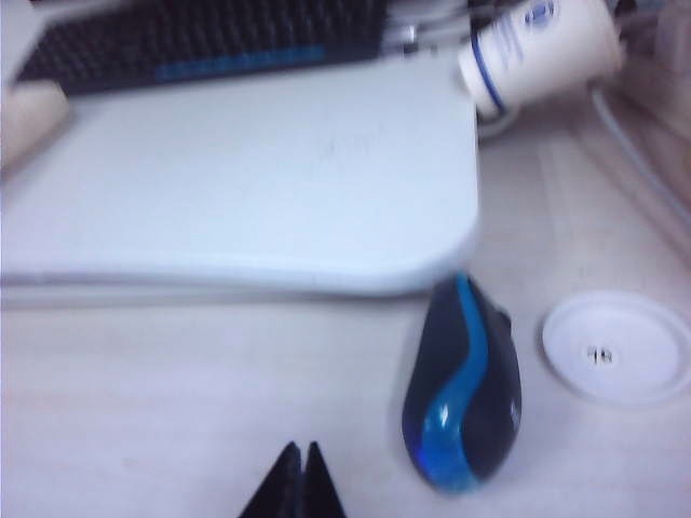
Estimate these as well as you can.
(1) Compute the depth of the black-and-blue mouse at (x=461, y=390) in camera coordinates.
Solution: 7.3 inches
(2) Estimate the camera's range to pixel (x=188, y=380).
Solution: 11.2 inches
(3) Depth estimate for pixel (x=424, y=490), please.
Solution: 8.3 inches
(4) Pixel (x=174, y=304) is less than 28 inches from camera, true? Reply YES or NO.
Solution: YES
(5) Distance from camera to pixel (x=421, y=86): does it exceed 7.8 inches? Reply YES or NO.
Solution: YES
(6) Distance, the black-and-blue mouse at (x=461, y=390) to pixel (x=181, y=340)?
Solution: 7.6 inches
